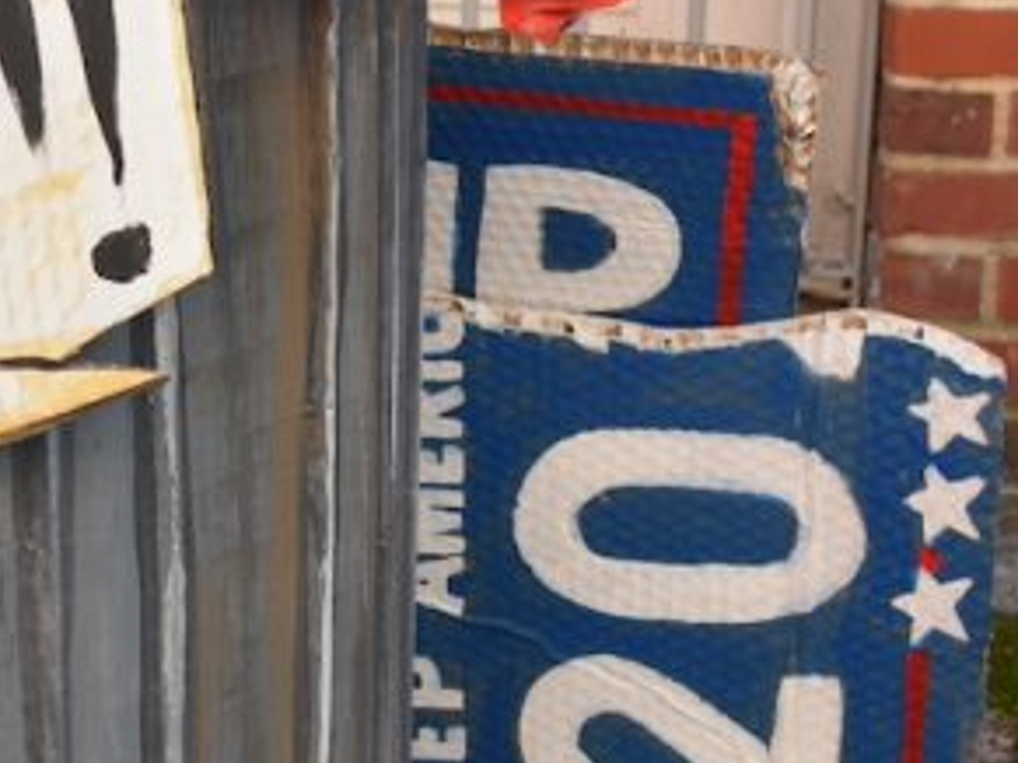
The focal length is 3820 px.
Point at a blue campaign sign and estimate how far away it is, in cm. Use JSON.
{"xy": [617, 180], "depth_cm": 230.3}
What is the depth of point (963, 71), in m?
3.252
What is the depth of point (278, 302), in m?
1.770
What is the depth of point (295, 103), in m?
1.768
